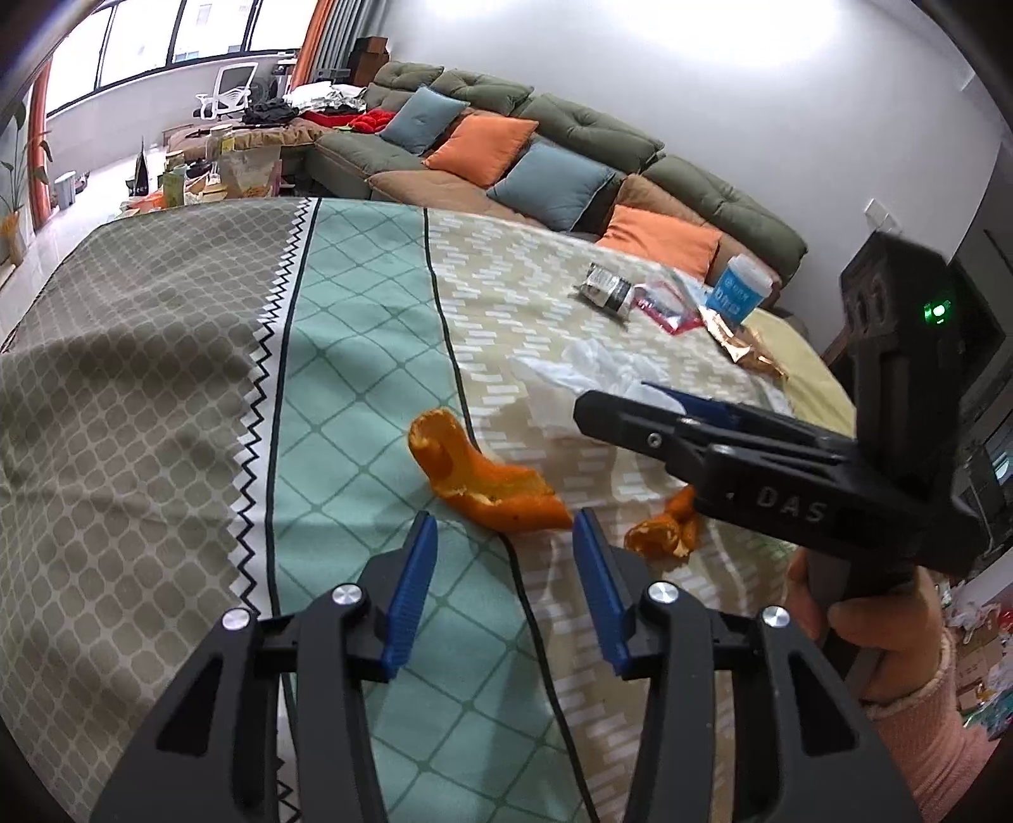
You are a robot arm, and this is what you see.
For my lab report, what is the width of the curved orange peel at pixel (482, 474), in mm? 23 mm
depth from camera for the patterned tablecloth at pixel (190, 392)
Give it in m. 0.117 m
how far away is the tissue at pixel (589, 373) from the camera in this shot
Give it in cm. 18.6 cm
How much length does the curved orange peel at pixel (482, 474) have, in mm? 60 mm
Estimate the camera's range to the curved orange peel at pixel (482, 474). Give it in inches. 5.3 in
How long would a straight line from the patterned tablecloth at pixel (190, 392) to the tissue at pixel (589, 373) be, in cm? 18.0 cm
